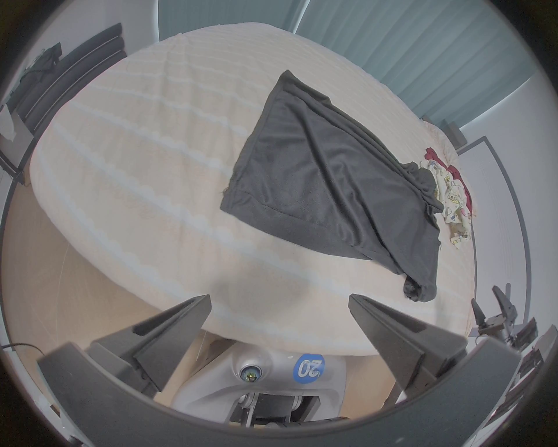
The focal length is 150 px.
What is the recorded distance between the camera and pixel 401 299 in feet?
0.710

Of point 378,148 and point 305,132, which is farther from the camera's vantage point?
point 378,148

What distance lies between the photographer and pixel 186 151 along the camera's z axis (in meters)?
0.172

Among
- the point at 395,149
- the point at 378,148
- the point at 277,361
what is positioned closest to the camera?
the point at 277,361

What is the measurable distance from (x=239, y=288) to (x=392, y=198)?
1.080 feet

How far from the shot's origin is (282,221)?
0.180 meters

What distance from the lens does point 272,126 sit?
0.220 meters

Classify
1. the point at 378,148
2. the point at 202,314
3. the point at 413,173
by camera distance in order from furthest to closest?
1. the point at 413,173
2. the point at 378,148
3. the point at 202,314

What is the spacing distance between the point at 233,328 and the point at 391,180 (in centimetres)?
40.0

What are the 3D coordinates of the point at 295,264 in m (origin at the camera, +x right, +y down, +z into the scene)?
(0.021, 0.050, 0.176)

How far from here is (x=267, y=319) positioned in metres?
0.154

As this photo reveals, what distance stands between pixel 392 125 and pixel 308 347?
2.297 feet

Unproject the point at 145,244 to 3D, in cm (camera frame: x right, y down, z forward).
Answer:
(-14.8, 2.3, 13.3)

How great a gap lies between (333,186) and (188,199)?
0.204 m

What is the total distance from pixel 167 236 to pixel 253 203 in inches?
4.15

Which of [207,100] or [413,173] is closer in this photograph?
[207,100]

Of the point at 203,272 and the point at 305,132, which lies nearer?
the point at 203,272

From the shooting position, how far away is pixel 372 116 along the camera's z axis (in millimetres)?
370

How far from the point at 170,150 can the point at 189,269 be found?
6.24 inches

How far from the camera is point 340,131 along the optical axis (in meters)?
0.267

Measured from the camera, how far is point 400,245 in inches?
9.46

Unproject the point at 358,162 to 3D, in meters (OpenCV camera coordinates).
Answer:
(0.157, -0.119, 0.260)

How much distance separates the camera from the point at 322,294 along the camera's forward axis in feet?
0.580
